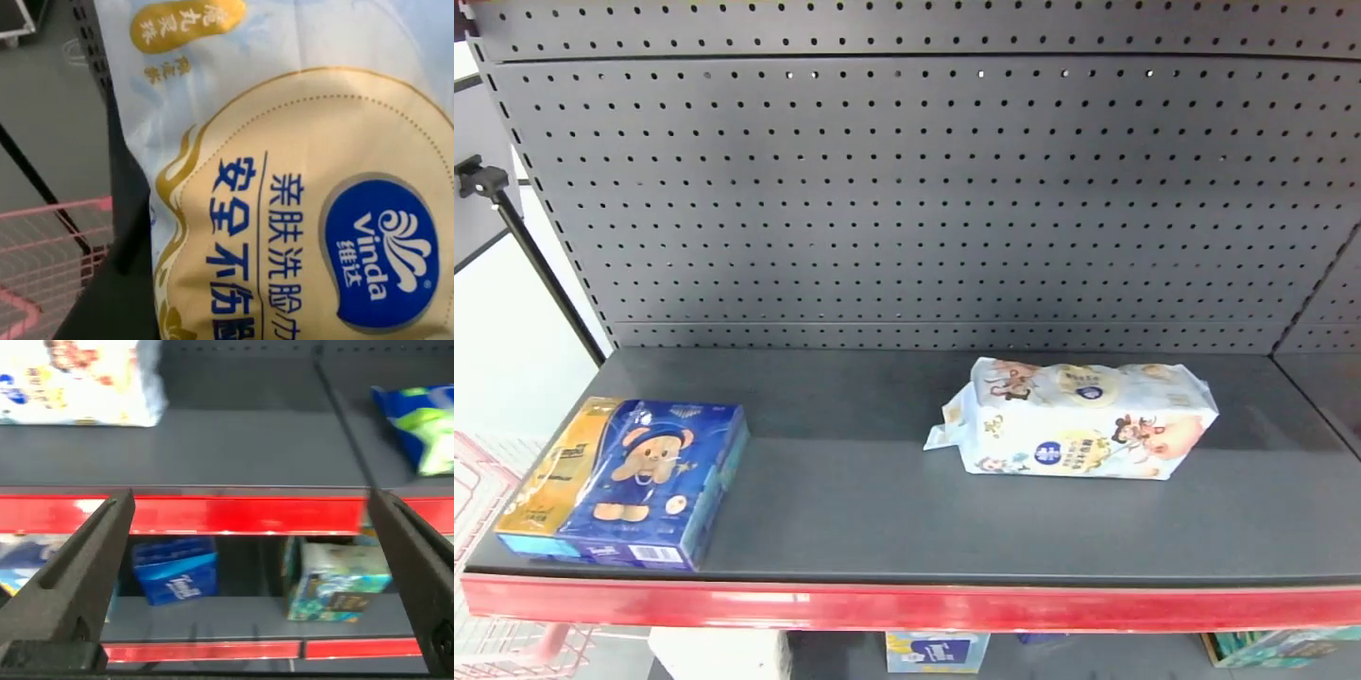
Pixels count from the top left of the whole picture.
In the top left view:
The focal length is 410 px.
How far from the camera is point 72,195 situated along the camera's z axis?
1687 mm

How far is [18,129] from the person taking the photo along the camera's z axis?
1969mm

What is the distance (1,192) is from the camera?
174.1cm

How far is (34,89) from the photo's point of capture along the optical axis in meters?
2.140

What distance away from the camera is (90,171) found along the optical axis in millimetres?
1768
